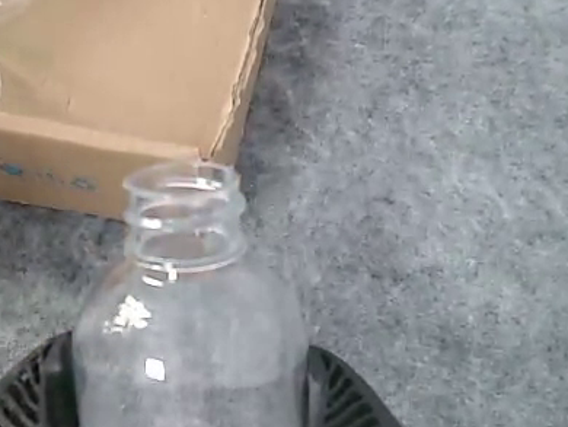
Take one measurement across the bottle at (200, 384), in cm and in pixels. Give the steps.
Real size: about 4.2 cm
Edge pixels: (77, 384), (302, 384)
Size in pixels = 302 - 77 = 225 px
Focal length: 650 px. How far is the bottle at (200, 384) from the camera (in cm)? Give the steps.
Distance = focal length * real size / size in pixels = 650 * 4.2 / 225 = 12.1 cm
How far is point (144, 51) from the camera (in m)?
0.253
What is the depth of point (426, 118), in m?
0.231
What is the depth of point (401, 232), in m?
0.216
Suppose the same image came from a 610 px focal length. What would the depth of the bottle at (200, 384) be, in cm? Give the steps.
Distance = focal length * real size / size in pixels = 610 * 4.2 / 225 = 11.4 cm
